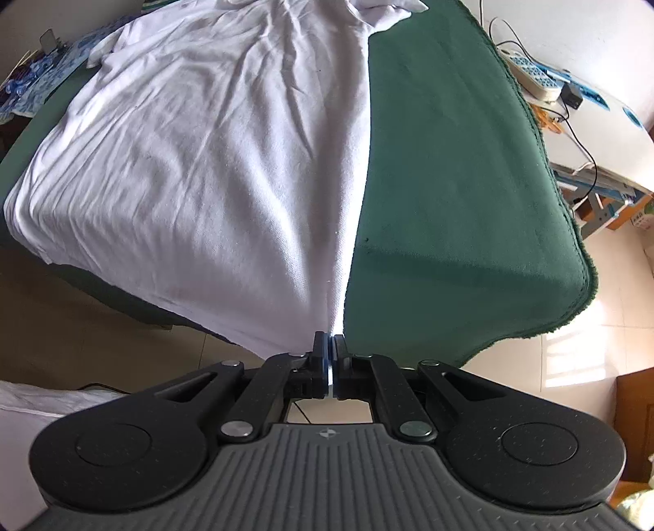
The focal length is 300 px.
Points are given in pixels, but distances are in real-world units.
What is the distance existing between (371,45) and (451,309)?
0.340 metres

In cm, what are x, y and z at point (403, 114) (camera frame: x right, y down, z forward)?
(6.9, -14.8, 25.7)

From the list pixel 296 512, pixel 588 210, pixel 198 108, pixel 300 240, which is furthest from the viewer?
pixel 588 210

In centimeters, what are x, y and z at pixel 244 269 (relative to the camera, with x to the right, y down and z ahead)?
(-5.4, -0.1, 18.8)

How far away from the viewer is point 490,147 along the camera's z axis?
0.242m

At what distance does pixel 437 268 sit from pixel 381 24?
343 millimetres

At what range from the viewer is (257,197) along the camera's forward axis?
19.4cm

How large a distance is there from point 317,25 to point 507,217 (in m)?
0.330

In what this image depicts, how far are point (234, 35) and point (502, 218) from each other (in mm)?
388

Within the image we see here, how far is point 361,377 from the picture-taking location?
0.095 m

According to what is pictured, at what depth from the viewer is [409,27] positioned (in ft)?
1.131

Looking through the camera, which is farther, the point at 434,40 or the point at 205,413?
the point at 434,40

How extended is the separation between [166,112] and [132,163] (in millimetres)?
68

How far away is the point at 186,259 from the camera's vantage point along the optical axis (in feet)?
0.652

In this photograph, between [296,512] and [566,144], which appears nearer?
[296,512]

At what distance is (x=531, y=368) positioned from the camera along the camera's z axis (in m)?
0.884

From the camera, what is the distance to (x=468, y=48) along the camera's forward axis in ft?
1.059

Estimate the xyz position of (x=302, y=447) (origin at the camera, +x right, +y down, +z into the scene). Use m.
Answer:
(-0.005, 0.035, 0.052)

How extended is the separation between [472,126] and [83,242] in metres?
0.383

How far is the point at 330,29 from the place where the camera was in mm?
296

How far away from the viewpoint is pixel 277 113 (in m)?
0.228

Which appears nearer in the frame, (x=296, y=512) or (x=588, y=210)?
(x=296, y=512)

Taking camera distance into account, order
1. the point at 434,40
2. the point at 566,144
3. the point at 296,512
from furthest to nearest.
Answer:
the point at 566,144 > the point at 434,40 > the point at 296,512
